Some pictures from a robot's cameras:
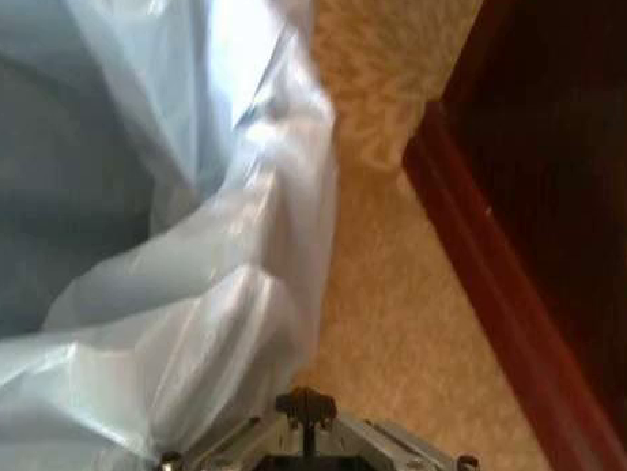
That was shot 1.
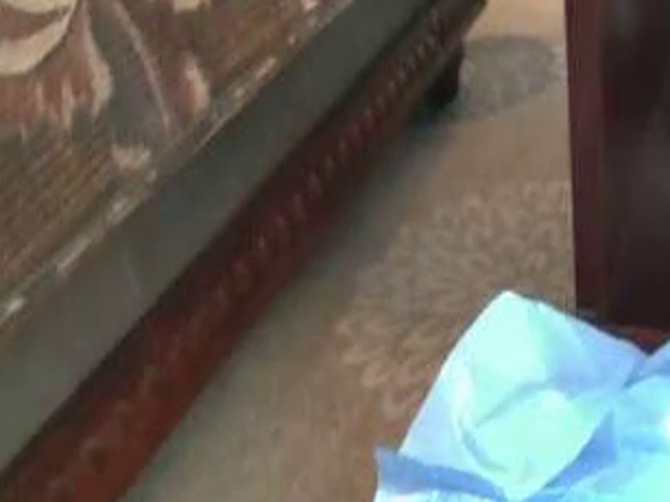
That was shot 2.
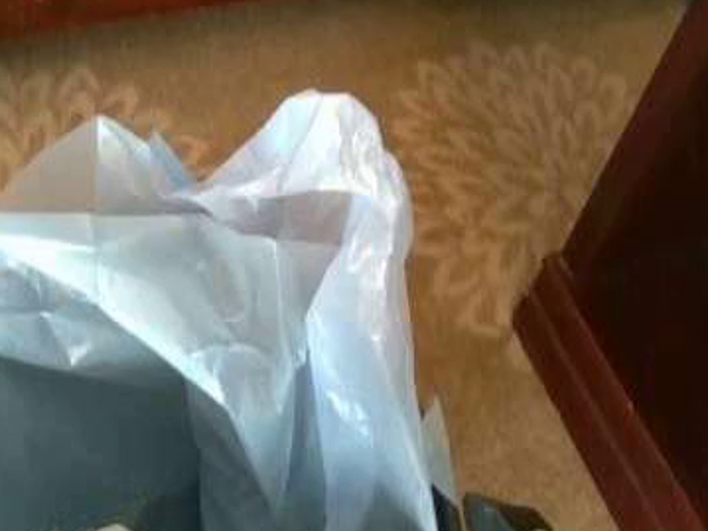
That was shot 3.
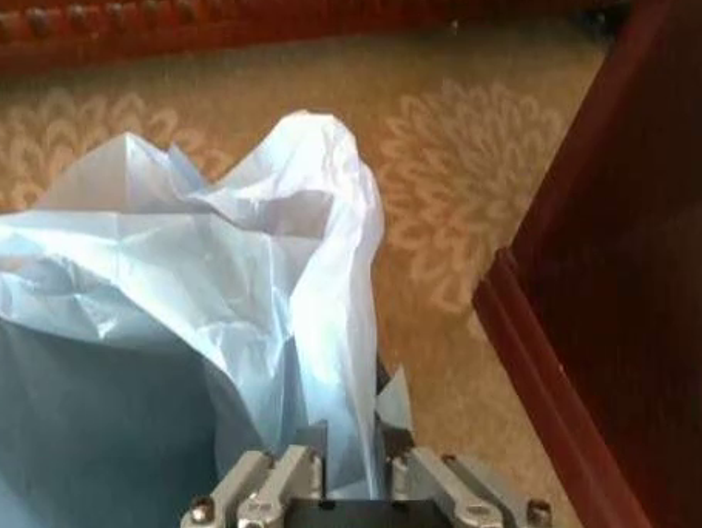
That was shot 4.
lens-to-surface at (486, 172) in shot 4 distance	77.3 cm
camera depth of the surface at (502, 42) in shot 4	97.5 cm
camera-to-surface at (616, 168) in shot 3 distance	54.0 cm
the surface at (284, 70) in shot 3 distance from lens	77.4 cm
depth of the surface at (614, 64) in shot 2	57.6 cm
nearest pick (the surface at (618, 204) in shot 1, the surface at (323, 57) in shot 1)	the surface at (618, 204) in shot 1
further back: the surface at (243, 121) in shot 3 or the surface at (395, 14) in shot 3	the surface at (395, 14) in shot 3
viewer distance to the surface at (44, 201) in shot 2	45.7 cm
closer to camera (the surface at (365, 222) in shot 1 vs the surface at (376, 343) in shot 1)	the surface at (376, 343) in shot 1
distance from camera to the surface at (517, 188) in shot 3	75.4 cm
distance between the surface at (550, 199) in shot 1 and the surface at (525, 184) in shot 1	2.6 cm
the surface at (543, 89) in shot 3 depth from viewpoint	86.9 cm
